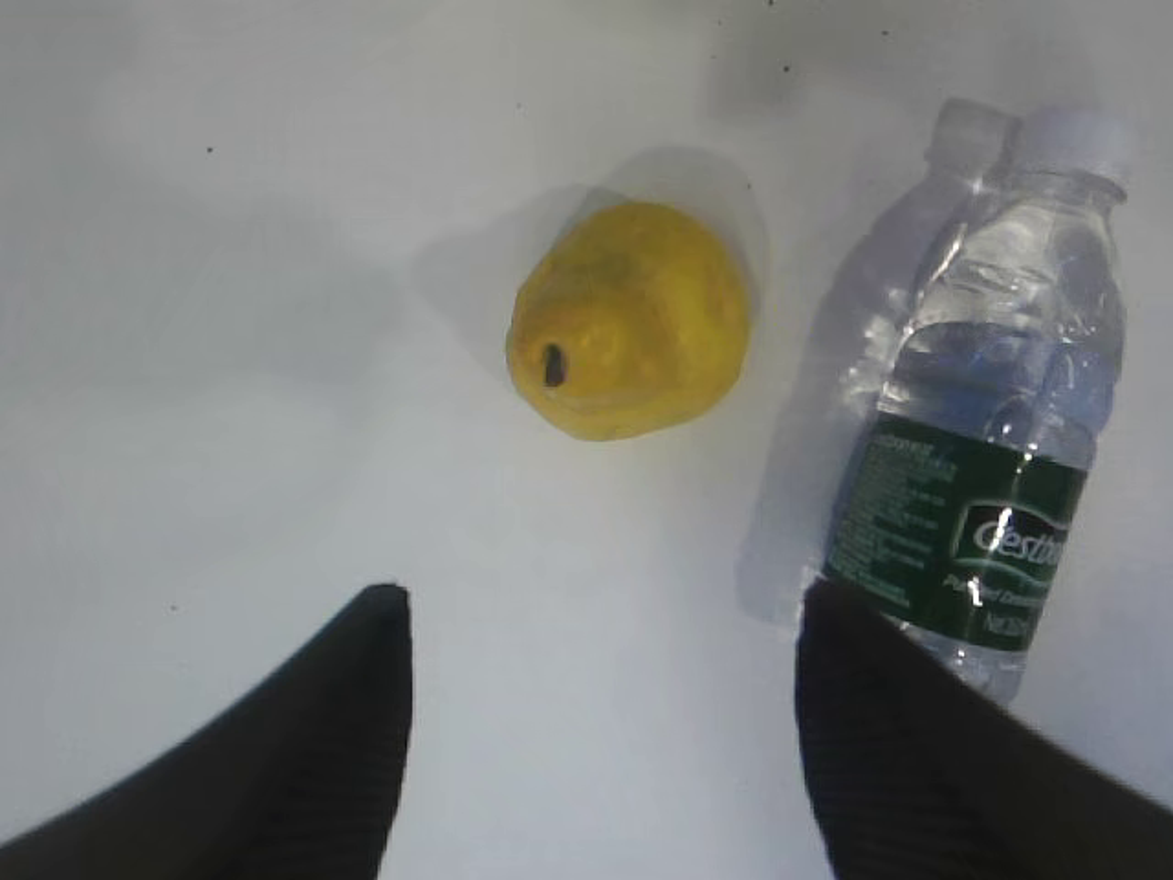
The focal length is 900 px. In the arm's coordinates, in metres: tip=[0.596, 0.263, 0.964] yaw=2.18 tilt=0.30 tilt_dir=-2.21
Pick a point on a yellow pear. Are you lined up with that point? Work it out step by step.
Yellow pear: at (629, 334)
Where the gripper would land: (650, 454)
Error right in the image ≈ -0.003 m
Error up in the image ≈ 0.041 m
Image right, in the arm's axes = (cos(yaw), sin(yaw)) = (cos(2.18), sin(2.18)) = (-0.572, 0.820)
Image up, in the arm's axes = (-sin(yaw), cos(yaw)) = (-0.820, -0.572)
Move = error right * image right + error up * image up = -0.003 * (-0.572, 0.820) + 0.041 * (-0.820, -0.572) = (-0.032, -0.026) m
Goal = tip + move = (0.596, 0.263) + (-0.032, -0.026) = (0.564, 0.237) m
Distance to move = sqrt((-0.032)^2 + (-0.026)^2) = 0.041 m
Lined up (within 0.02 m)? 0.041 >= 0.02, so no
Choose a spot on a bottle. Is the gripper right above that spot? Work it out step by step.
Bottle: at (996, 398)
Where the gripper would land: (650, 454)
Error right in the image ≈ 0.096 m
Error up in the image ≈ 0.023 m
Image right, in the arm's axes = (cos(yaw), sin(yaw)) = (cos(2.18), sin(2.18)) = (-0.572, 0.820)
Image up, in the arm's axes = (-sin(yaw), cos(yaw)) = (-0.820, -0.572)
Move = error right * image right + error up * image up = 0.096 * (-0.572, 0.820) + 0.023 * (-0.820, -0.572) = (-0.074, 0.066) m
Goal = tip + move = (0.596, 0.263) + (-0.074, 0.066) = (0.522, 0.329) m
Distance to move = sqrt((-0.074)^2 + 0.066^2) = 0.099 m
Lined up (within 0.02 m)? 0.099 >= 0.02, so no
